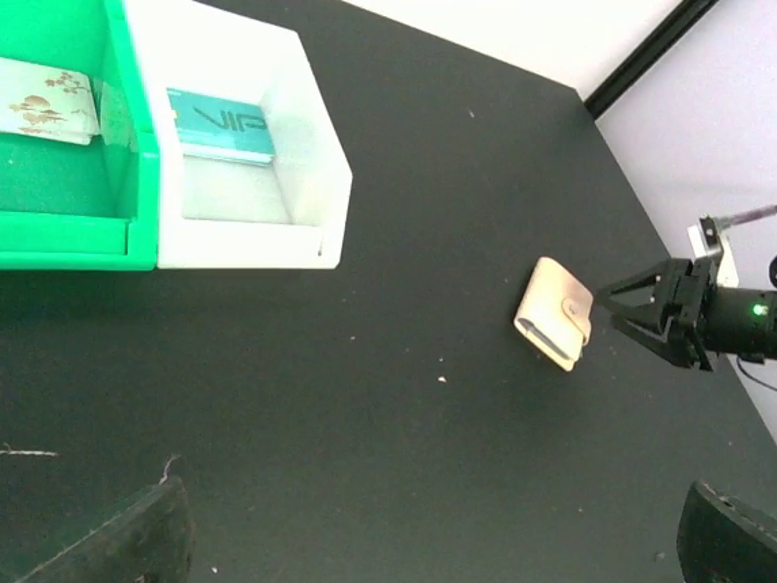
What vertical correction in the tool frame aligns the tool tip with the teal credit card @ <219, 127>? 3.7 cm up
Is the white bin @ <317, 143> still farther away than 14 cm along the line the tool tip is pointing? yes
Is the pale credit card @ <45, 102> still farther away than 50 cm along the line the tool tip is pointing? no
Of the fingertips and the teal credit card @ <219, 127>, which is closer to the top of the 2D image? the teal credit card @ <219, 127>
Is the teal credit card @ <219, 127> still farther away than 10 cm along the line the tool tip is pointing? yes
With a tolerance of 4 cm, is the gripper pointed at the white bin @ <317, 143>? no
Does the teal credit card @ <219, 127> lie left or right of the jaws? left
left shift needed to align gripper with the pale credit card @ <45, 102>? yes
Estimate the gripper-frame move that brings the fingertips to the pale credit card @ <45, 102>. 25.3 cm to the left, 5.7 cm up, 29.1 cm forward
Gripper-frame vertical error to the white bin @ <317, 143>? 2.9 cm up
